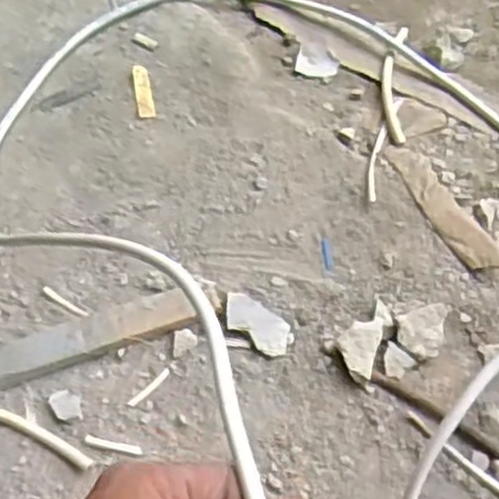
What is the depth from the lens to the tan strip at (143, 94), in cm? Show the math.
Edges: (139, 64), (147, 118)
True size across the view ≈ 5.1 cm
Size in pixels = √((147 - 139)² + (118 - 64)²) = 55 px
Focal length ≈ 760 px
Distance from the camera = focal length · true size / size in pixels = 760 · 5.1 / 55 = 70.5 cm
